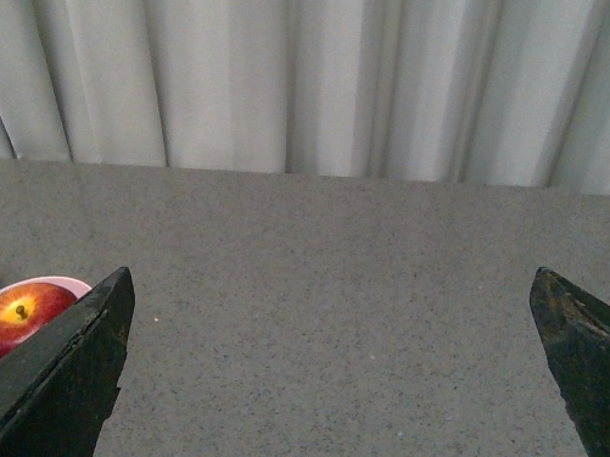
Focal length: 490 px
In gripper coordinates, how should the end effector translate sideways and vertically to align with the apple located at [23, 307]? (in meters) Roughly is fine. Left: 0.20 meters, down: 0.19 meters
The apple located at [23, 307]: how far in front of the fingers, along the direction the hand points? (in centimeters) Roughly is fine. 18 centimeters
